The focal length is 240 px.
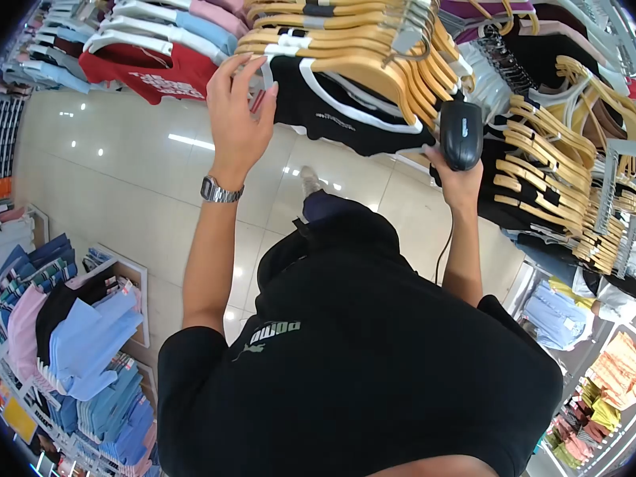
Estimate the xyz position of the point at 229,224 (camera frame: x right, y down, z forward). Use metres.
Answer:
(-0.126, -0.020, 0.334)

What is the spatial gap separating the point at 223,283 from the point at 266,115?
0.262 metres

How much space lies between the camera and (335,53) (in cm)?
23.4

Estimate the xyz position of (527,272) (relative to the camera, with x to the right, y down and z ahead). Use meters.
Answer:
(1.697, 0.280, 1.426)

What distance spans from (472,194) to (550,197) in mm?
243

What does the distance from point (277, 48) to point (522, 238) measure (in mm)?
1122

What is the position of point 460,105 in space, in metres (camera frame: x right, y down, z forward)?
(0.203, -0.191, 0.267)

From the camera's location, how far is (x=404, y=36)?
146 mm

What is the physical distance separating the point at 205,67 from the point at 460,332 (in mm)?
700

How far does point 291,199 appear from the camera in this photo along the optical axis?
4.161ft

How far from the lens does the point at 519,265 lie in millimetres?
1484

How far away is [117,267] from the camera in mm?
1200

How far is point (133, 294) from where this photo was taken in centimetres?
105.7

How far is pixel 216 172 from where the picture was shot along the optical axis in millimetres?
292

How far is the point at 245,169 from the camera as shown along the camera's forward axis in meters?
0.293

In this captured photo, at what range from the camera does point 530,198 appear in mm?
332
